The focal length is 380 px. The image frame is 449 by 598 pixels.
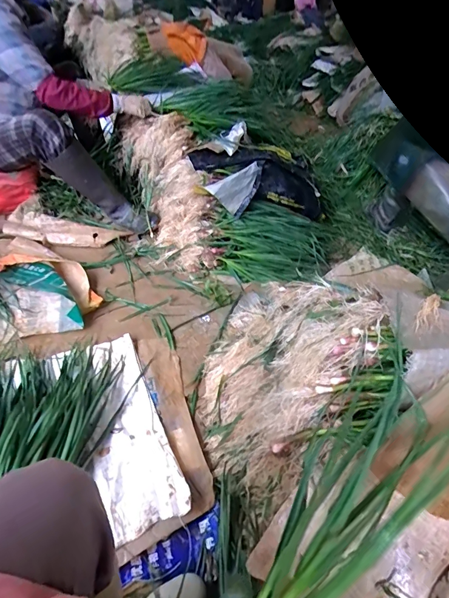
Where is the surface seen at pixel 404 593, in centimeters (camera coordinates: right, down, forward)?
(19.1, 31.3, 40.7)

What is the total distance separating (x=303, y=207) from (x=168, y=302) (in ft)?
2.009

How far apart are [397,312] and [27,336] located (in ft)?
3.062

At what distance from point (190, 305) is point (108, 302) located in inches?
9.63

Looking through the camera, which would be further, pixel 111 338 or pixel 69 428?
pixel 111 338

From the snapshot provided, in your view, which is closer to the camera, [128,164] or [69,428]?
[69,428]

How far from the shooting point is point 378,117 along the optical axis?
1769mm

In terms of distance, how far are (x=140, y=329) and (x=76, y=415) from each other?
306mm

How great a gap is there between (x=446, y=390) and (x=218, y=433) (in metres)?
0.493

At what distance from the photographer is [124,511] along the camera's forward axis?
2.377 feet

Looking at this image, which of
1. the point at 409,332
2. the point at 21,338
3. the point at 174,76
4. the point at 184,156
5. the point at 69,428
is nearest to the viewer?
the point at 409,332

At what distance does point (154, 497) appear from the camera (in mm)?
742

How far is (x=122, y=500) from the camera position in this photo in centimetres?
73.9

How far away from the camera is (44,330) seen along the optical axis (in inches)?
41.81

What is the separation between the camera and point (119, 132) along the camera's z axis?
1.377 meters

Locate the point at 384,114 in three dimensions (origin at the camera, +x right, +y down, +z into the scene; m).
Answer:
(0.747, -0.857, 1.781)

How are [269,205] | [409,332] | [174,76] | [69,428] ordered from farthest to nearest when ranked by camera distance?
[174,76] > [269,205] > [69,428] > [409,332]

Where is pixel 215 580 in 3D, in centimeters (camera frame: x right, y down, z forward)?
(-1.5, 48.9, 66.3)

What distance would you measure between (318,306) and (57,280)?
2.810ft

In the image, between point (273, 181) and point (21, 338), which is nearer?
point (21, 338)

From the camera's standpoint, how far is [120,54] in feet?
4.910

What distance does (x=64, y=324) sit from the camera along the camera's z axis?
107.1 cm

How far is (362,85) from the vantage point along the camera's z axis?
2344mm
